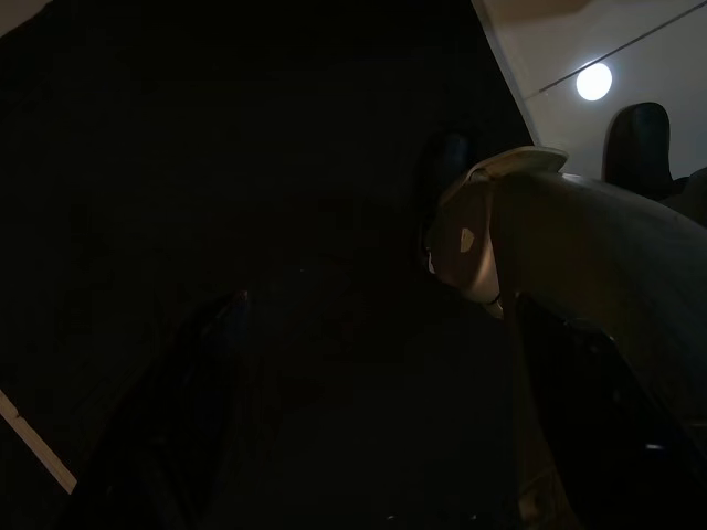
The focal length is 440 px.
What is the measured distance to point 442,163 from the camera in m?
0.557

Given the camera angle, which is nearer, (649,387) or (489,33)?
(649,387)

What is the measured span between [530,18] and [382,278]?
0.359m

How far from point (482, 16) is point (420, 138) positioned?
157 mm

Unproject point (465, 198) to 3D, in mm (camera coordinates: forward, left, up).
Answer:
(302, -78, 46)

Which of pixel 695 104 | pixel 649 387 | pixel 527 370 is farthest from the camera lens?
pixel 695 104

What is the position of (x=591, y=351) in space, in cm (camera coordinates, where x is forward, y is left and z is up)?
(7.9, -4.3, -1.6)

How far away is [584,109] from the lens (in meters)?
0.531

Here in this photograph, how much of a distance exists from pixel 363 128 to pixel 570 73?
255mm

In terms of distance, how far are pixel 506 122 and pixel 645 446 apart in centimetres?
54.5

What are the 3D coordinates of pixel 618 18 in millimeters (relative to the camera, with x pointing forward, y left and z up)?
(509, -310, 287)

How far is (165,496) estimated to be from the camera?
0.068 metres

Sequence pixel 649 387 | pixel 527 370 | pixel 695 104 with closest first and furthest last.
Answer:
1. pixel 649 387
2. pixel 527 370
3. pixel 695 104

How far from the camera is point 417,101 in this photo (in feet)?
1.795

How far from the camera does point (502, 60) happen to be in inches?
20.90

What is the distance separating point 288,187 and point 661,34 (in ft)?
1.555

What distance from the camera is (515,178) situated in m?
0.241

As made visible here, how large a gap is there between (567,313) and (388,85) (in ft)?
1.677

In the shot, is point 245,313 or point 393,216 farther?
point 393,216

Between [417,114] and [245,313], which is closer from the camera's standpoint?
[245,313]

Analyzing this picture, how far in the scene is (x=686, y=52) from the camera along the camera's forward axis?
1.665ft

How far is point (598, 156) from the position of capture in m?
0.543

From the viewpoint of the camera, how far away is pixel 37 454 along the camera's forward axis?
64.3cm
